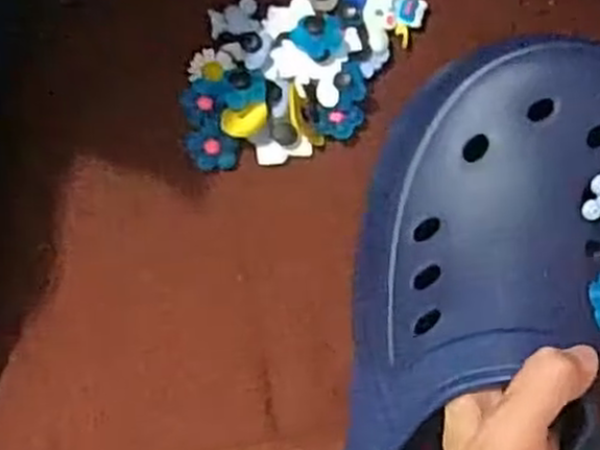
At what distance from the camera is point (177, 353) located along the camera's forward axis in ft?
1.452

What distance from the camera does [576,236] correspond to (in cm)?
32.7

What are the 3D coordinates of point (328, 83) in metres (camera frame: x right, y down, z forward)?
(0.018, -0.072, 0.419)

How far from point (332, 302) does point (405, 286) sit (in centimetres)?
9.1

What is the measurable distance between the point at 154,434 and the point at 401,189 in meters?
0.186

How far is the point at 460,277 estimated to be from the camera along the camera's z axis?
335 millimetres

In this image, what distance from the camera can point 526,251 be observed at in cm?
32.9

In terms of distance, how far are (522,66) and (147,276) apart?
0.219 metres

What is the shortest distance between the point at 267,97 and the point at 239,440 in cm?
17.7

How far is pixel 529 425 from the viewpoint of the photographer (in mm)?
273

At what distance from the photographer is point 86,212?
0.445 metres

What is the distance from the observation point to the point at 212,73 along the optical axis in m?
0.440

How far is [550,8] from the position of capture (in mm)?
427

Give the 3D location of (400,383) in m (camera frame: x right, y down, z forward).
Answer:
(0.044, 0.068, 0.340)

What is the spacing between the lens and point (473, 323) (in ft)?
1.071

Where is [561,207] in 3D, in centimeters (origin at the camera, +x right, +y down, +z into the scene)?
(11.3, -0.8, 33.1)
